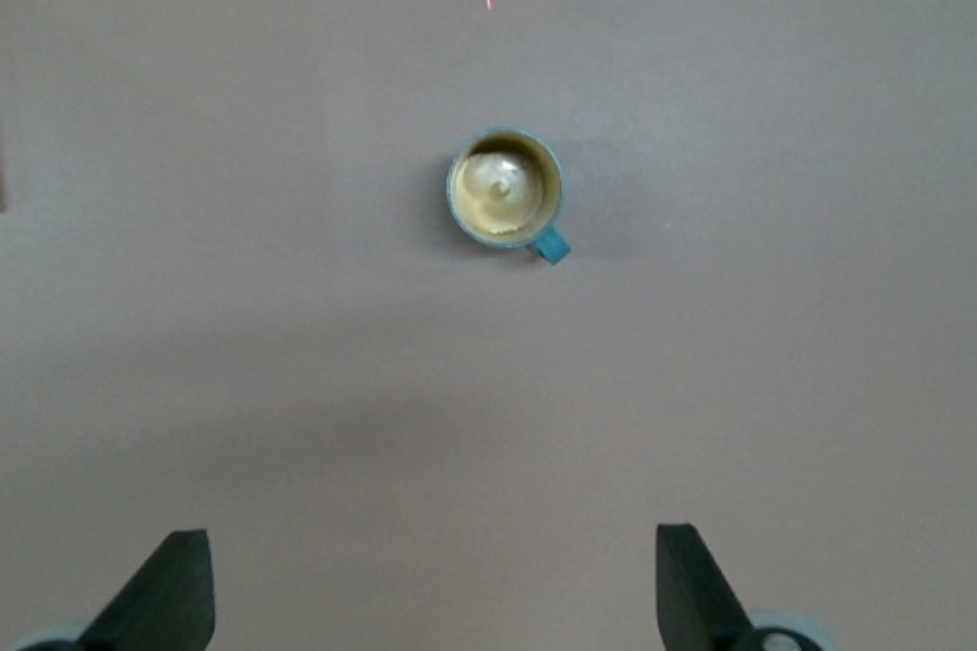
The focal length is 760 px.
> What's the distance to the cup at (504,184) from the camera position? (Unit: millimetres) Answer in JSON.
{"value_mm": 610}
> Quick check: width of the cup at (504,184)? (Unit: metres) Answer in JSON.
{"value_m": 0.091}
